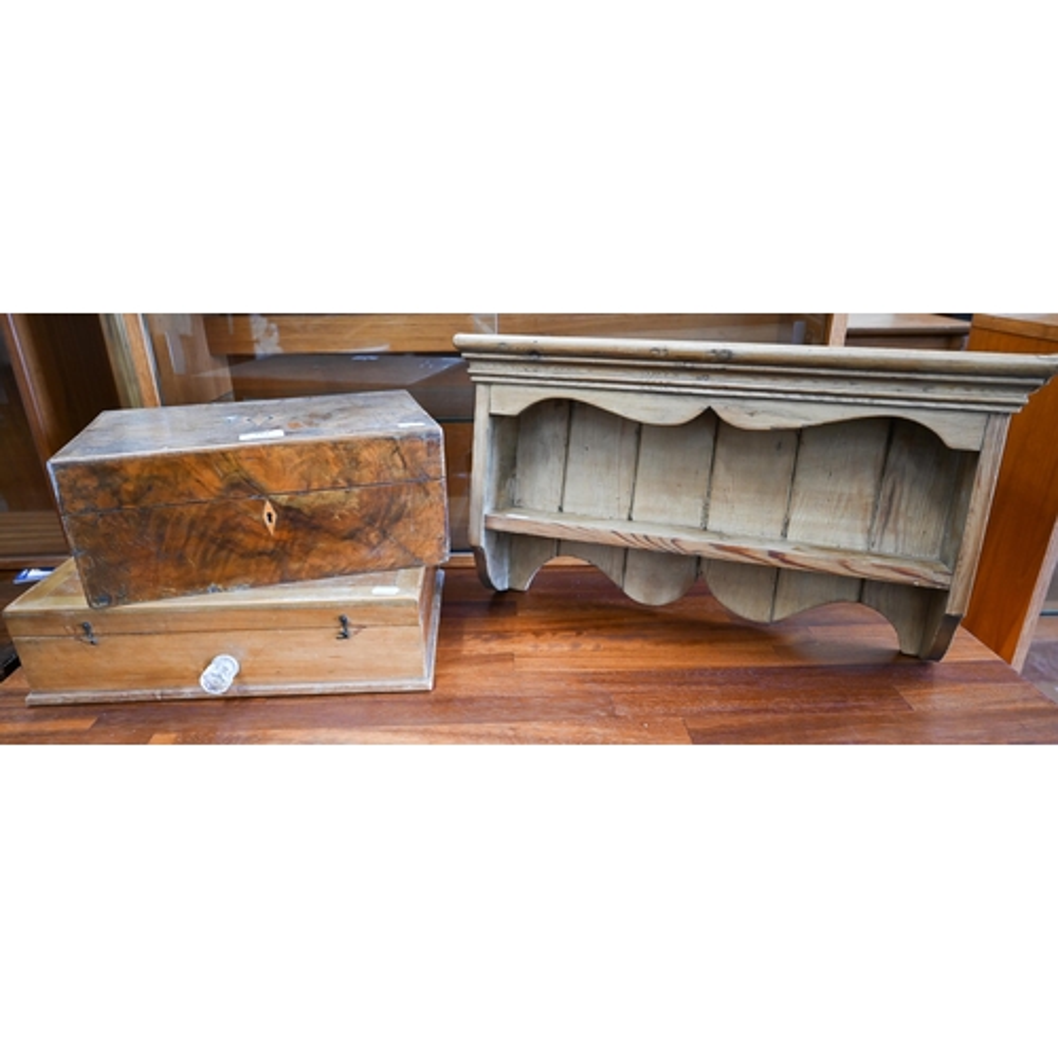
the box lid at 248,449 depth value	29.8 inches.
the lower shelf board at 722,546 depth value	31.7 inches.
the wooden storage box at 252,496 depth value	30.3 inches.
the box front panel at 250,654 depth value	30.9 inches.
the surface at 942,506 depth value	30.4 inches.
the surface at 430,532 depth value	32.5 inches.
